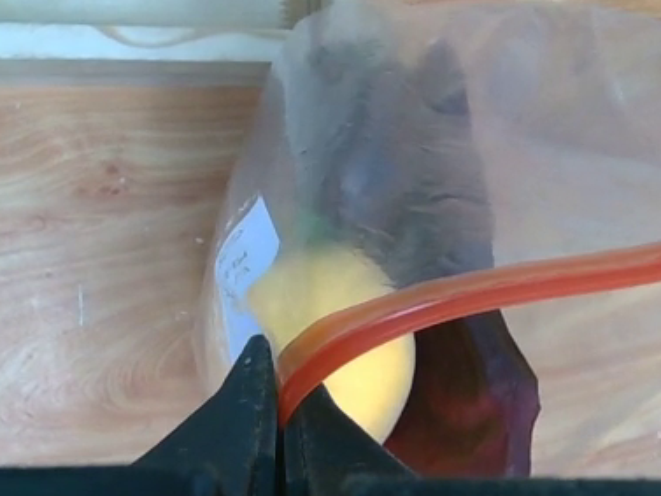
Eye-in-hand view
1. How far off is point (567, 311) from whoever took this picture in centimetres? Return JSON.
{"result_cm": 43.6}
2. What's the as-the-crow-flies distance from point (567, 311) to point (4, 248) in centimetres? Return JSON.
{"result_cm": 33.1}
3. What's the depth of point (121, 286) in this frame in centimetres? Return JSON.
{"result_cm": 35.7}
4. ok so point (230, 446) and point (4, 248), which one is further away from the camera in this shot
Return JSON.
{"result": "point (4, 248)"}
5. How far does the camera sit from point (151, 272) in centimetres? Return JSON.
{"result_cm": 36.1}
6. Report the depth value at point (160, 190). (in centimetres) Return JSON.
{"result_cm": 36.2}
